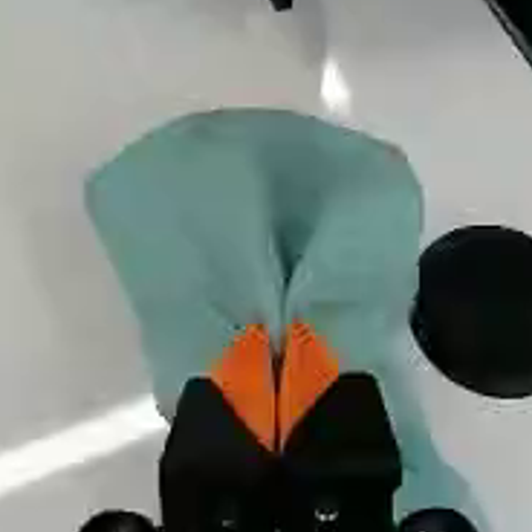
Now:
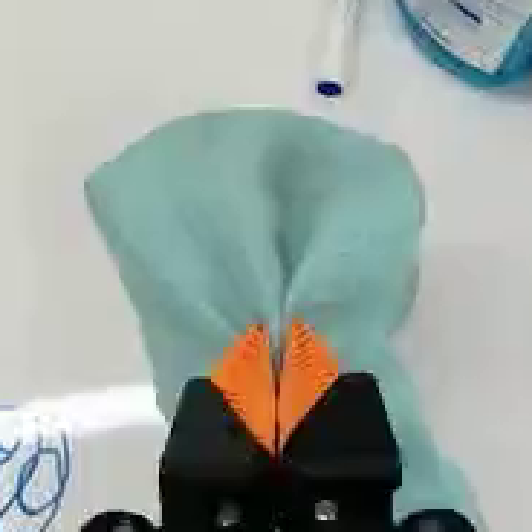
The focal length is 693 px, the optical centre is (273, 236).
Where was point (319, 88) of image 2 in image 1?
out of view
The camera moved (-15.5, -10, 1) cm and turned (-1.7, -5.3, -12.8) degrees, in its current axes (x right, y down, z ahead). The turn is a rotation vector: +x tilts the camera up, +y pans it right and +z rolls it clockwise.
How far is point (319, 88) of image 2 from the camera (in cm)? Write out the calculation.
In image 1: out of view, so can't triangulate
Depth by eye ≈ 41.2 cm
